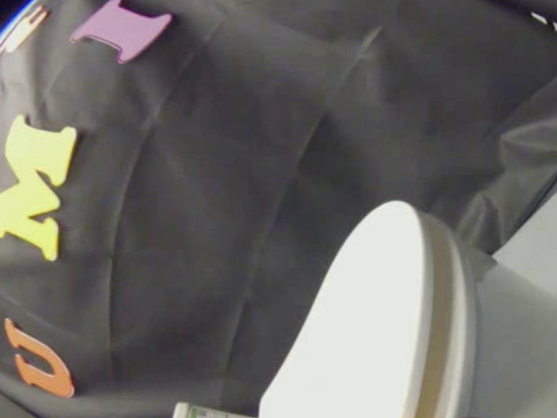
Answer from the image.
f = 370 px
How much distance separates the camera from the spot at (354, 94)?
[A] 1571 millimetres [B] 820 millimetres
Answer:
B
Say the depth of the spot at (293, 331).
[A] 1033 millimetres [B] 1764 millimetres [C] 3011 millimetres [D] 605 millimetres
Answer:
A
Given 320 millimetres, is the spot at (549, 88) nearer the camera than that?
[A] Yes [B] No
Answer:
B
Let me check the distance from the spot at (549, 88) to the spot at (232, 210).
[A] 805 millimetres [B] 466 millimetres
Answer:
A
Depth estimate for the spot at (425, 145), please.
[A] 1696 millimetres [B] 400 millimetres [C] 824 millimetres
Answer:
C
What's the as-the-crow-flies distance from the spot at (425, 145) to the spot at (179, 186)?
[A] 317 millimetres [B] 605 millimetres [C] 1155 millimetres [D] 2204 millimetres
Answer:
B
